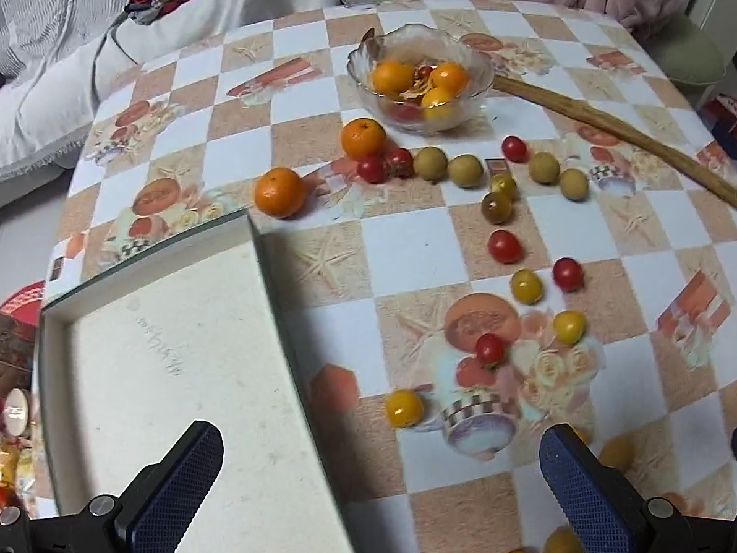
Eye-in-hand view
**To centre the red cherry tomato at (504, 245) in the frame, would a left or right pan of the camera help?**
right

**If the right half of the photo were blacked out, could you still see the part of the white tray at (170, 340)?**
yes

